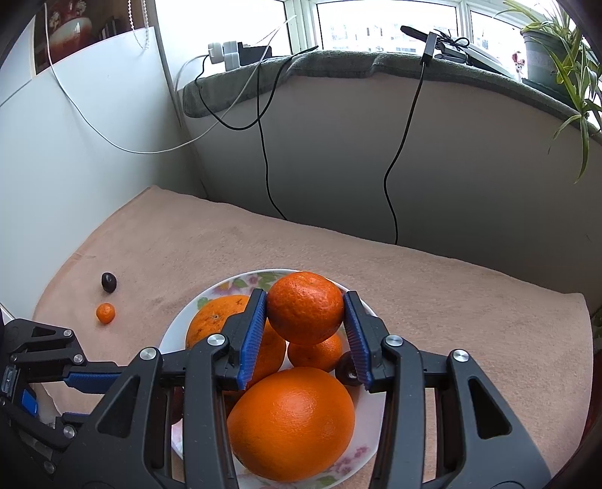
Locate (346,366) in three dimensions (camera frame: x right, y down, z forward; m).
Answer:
(0.027, 0.078, 0.123)

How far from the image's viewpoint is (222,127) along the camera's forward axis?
40.9 cm

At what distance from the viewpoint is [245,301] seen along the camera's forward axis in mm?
145

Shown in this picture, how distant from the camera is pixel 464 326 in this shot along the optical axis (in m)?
0.153

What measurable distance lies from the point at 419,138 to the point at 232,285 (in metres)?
0.283

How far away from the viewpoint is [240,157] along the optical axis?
43.9cm

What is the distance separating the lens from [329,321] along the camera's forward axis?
102 millimetres

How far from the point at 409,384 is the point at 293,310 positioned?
61mm

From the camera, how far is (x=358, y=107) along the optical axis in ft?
0.892

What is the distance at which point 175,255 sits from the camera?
26.7 cm

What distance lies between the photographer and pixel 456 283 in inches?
7.26

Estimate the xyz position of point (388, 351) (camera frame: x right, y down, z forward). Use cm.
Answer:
(3.0, 4.0, 7.1)

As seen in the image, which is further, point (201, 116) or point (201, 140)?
point (201, 140)

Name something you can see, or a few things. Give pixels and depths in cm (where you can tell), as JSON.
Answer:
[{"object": "tangerine", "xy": [305, 309], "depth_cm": 10.1}, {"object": "plate", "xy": [371, 312]}]

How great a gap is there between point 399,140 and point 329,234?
164 millimetres

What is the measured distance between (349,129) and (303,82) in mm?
98

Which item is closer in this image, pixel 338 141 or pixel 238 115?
pixel 338 141

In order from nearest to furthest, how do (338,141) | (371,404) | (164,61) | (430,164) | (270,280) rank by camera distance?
(371,404) < (270,280) < (430,164) < (338,141) < (164,61)
